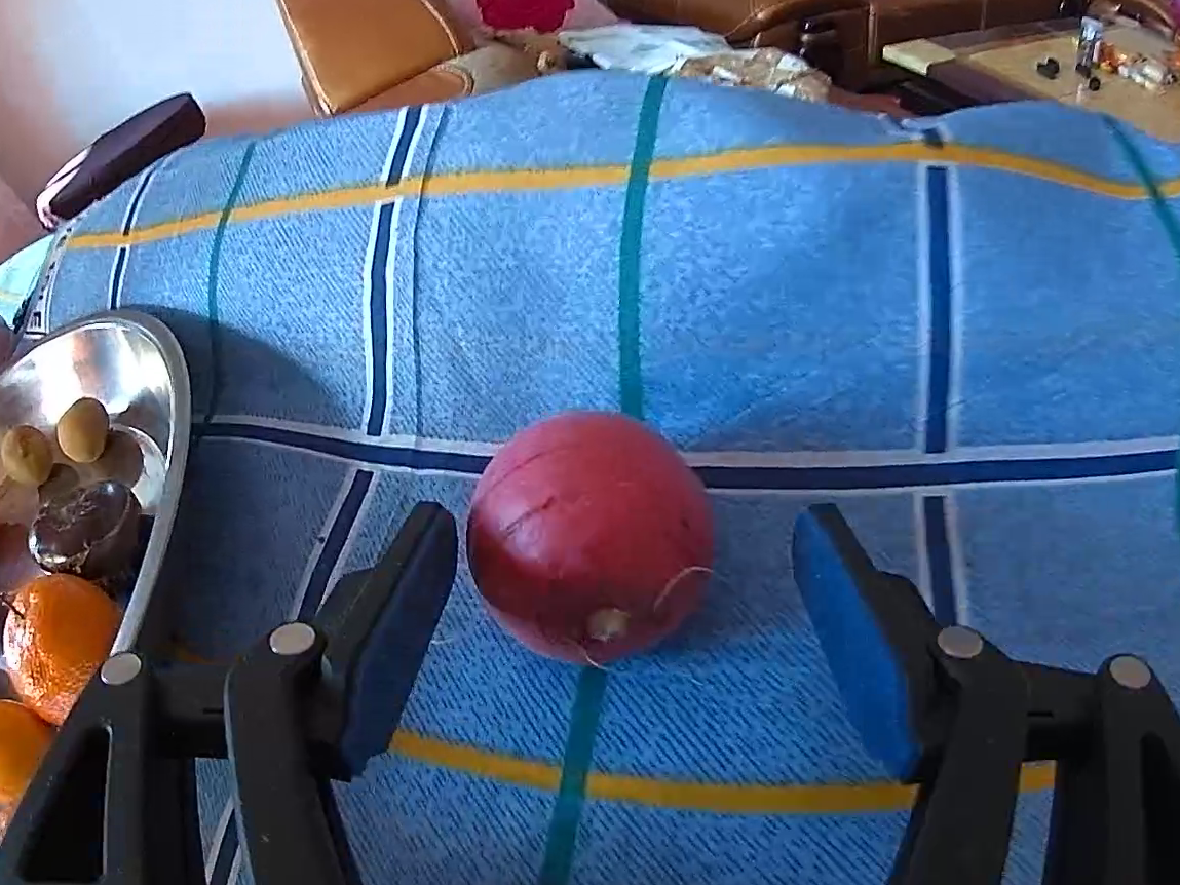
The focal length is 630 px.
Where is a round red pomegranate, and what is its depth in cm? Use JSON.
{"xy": [588, 530], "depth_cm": 10.4}
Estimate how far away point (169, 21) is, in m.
1.516
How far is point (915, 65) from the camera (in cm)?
116.5
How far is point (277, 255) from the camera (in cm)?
18.7
